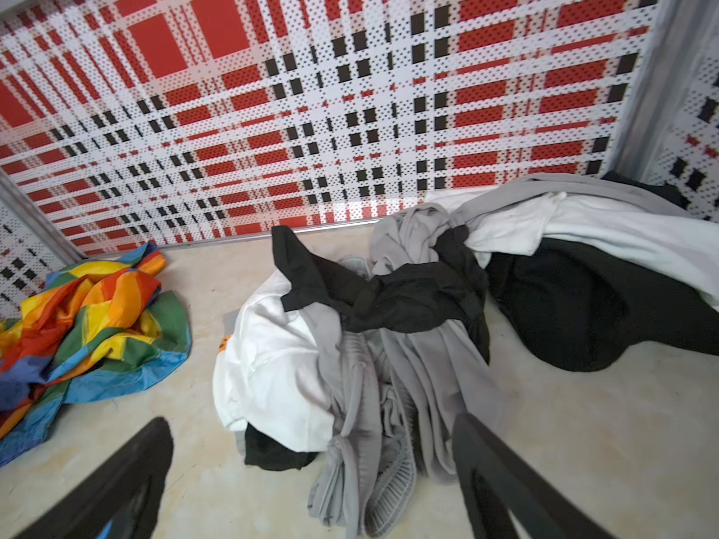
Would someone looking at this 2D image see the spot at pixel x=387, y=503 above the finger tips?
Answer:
No.
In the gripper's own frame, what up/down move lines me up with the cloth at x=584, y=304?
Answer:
For the arm to point straight at the cloth at x=584, y=304, its up/down shift in the end effector's frame is 8.7 cm down.
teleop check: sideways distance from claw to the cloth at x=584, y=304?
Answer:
Roughly 27.8 cm to the right for the cloth at x=584, y=304.
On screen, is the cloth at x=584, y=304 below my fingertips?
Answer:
No.
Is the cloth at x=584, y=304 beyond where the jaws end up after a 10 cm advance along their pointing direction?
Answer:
yes
